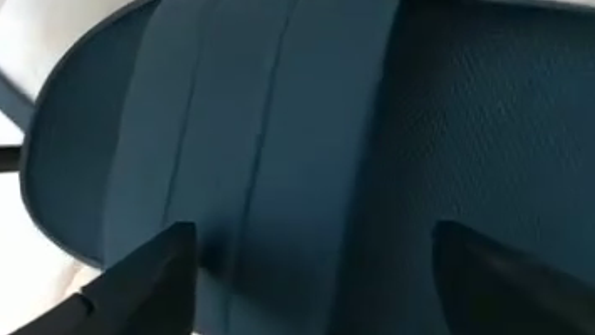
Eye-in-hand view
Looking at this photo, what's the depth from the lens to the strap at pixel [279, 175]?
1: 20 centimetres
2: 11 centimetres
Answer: 2: 11 centimetres
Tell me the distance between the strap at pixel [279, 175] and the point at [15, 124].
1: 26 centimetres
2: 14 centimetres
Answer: 2: 14 centimetres
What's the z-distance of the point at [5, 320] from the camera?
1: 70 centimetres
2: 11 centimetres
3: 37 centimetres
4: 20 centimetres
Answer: 4: 20 centimetres
